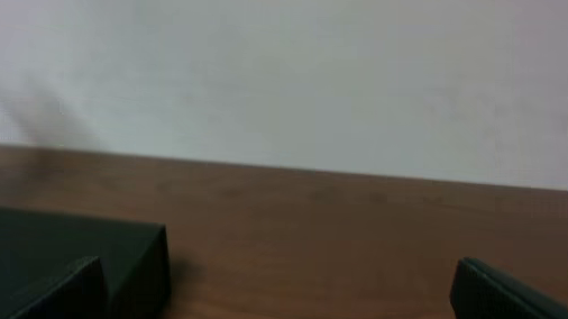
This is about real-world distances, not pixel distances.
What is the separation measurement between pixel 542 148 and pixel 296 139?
396 mm

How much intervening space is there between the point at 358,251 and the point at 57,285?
1.300 ft

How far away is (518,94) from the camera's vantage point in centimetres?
55.8

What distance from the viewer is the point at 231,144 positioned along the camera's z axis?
634 mm

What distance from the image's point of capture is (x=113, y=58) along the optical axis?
0.591 meters

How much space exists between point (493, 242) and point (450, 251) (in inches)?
2.69

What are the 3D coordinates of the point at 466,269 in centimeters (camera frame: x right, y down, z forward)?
(4.6, 2.7, 9.2)

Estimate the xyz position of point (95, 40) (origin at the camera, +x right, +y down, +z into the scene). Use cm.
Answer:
(-30.8, -19.4, 58.2)

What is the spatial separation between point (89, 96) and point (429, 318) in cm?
60.9

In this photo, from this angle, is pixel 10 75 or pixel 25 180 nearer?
pixel 25 180

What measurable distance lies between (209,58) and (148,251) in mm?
365

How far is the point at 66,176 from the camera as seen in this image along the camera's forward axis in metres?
0.570

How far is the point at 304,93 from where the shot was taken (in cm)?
58.5

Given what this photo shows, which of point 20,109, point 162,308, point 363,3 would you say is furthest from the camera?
point 20,109

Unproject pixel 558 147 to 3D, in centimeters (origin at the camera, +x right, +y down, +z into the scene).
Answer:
(43.9, -1.9, 58.7)

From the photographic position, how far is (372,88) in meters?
0.571

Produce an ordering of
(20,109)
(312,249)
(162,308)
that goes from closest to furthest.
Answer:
(162,308) → (312,249) → (20,109)

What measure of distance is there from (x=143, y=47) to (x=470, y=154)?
56.2 cm

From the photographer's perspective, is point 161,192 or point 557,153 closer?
point 161,192

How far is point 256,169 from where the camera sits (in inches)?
24.95

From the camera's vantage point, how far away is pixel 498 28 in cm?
52.3

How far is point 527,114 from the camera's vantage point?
1.868 feet

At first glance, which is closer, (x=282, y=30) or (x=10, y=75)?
(x=282, y=30)
